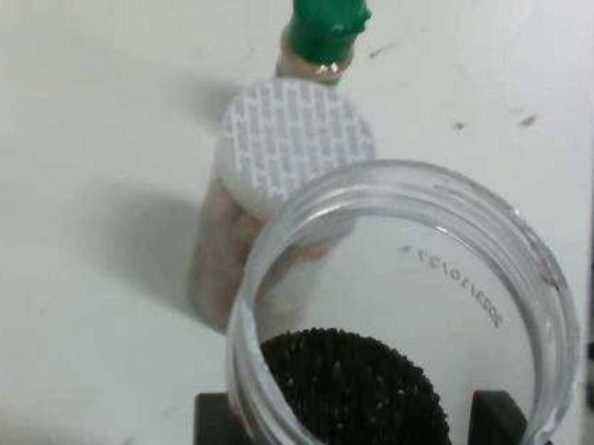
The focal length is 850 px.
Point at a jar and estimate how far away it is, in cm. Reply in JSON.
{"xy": [290, 133], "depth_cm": 34.3}
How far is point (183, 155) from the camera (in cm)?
47.9
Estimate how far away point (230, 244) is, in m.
0.376
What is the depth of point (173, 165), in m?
0.475
